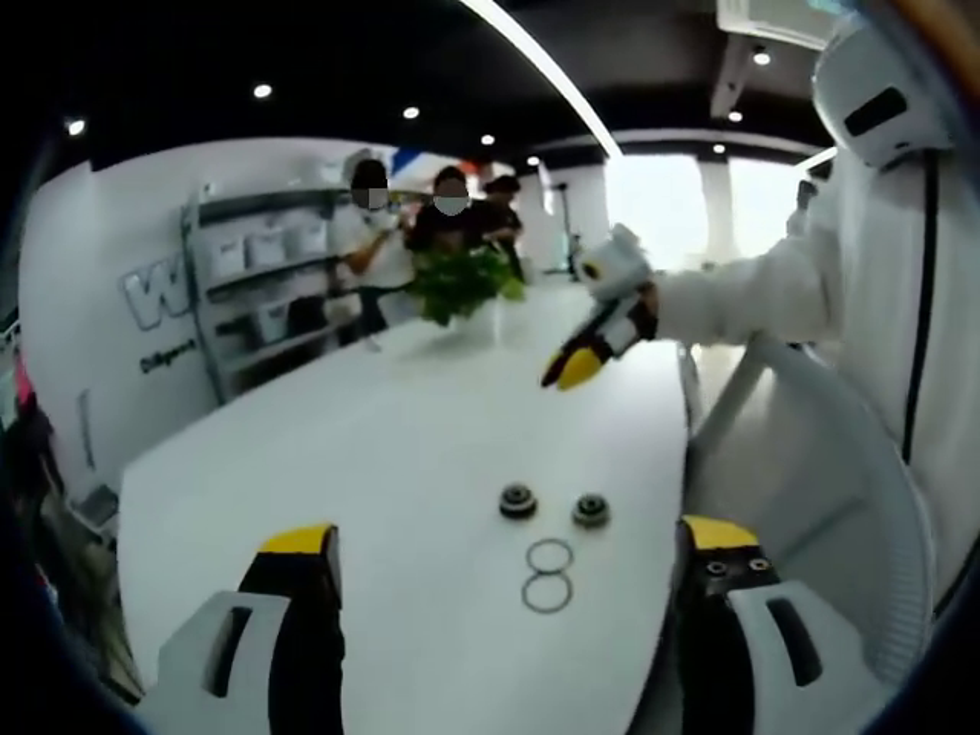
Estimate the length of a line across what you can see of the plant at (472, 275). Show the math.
Real size ≈ 28.8 cm
Edges: (416, 296), (507, 264)
Size in pixels = √((507 − 416)² + (296 − 264)²) = 96 px
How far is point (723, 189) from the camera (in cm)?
341.5
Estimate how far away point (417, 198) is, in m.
2.858
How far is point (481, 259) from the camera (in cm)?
91.0
